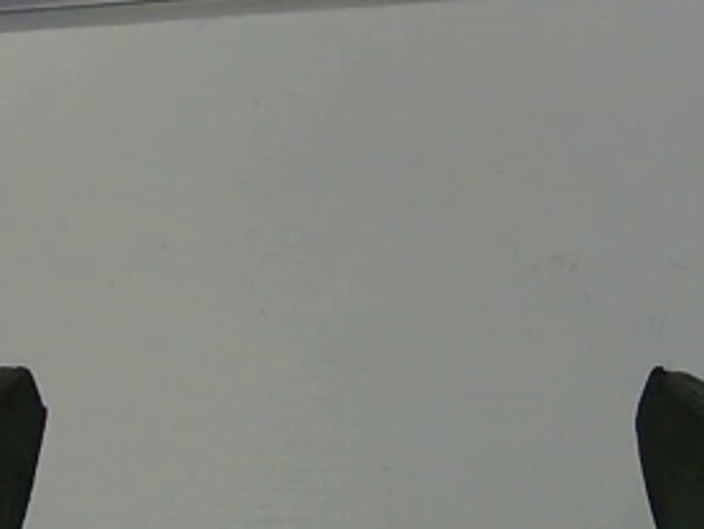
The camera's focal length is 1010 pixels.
Prompt: Estimate depth: point (494, 377).
Response: 0.529 meters.

Prompt: Is it the case that point (194, 194) lies farther from the camera than point (318, 494)?
Response: Yes.

Prompt: What is the distance between the camera and point (583, 151)?
Response: 0.613 meters.

Prompt: Which lies at the greater depth: point (387, 309) or point (29, 85)?
Response: Point (29, 85).

Prompt: Estimate the camera's range to point (534, 479).
Response: 0.493 meters.

Prompt: Work out how far point (29, 85) is from point (534, 479).
Response: 0.461 meters.

